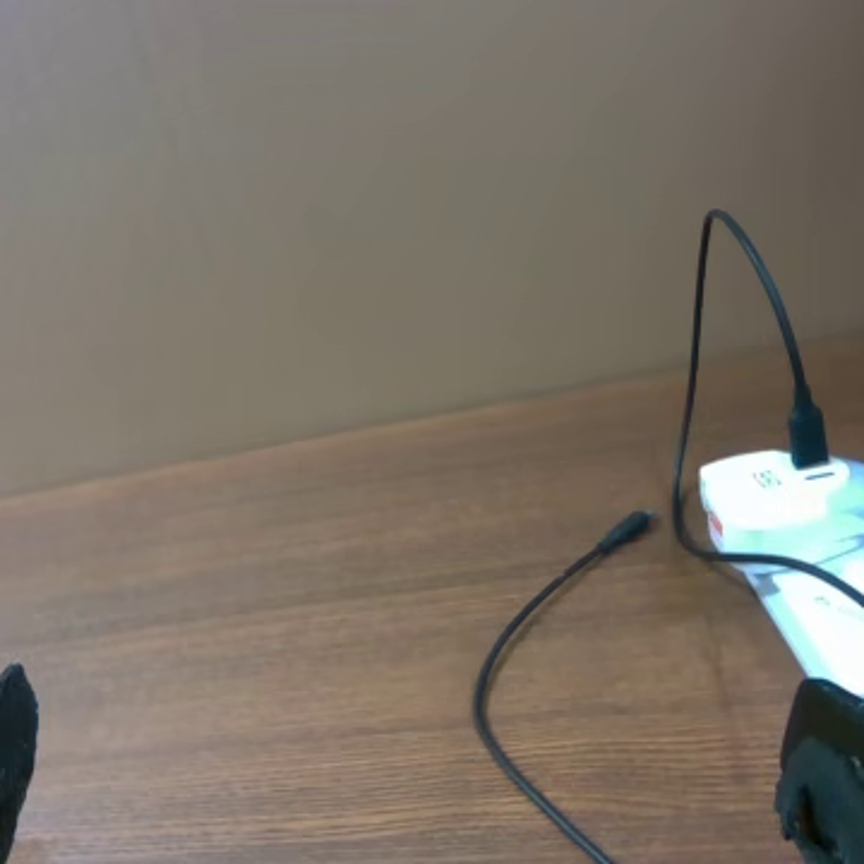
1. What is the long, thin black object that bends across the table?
It is a cable with a connector on its end.
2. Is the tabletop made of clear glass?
No, the tabletop is brown with a wood grain look.
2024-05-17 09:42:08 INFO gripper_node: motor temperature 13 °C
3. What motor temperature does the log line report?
13 °C
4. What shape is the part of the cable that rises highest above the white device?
A narrow arch
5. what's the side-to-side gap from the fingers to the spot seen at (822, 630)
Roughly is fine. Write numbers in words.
right sixteen centimetres
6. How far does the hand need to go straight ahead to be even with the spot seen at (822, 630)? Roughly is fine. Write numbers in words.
seventeen centimetres
